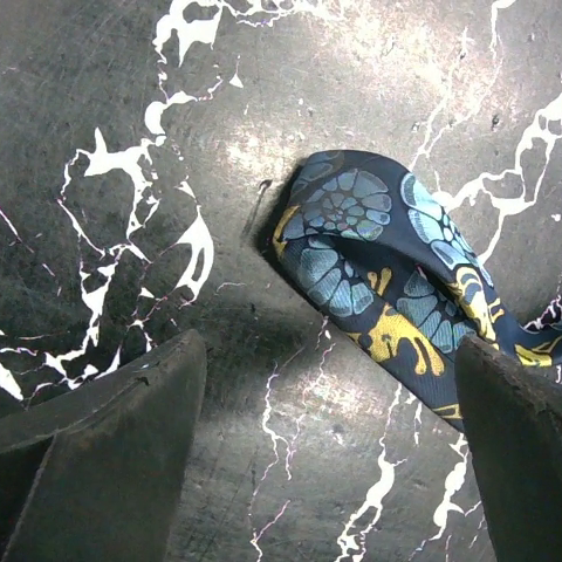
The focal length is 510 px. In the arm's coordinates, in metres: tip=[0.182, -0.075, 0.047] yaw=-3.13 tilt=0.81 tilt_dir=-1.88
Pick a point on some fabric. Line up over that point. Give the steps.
Fabric: pixel (354, 269)
Going straight down, the gripper lands at: (299, 324)
Offset right in the image: about 0.018 m
Offset up in the image: about 0.020 m
Image right, in the arm's axes = (cos(yaw), sin(yaw)) = (cos(-3.13), sin(-3.13)) = (-1.000, -0.012)
Image up, in the arm's axes = (-sin(yaw), cos(yaw)) = (0.012, -1.000)
Move = offset right * image right + offset up * image up = 0.018 * (-1.000, -0.012) + 0.020 * (0.012, -1.000) = (-0.018, -0.020) m
Goal = tip + move = (0.182, -0.075) + (-0.018, -0.020) = (0.164, -0.095) m
Distance to move = sqrt((-0.018)^2 + (-0.020)^2) = 0.027 m
Lined up before the move (within 0.02 m)? 0.027 >= 0.02, so no
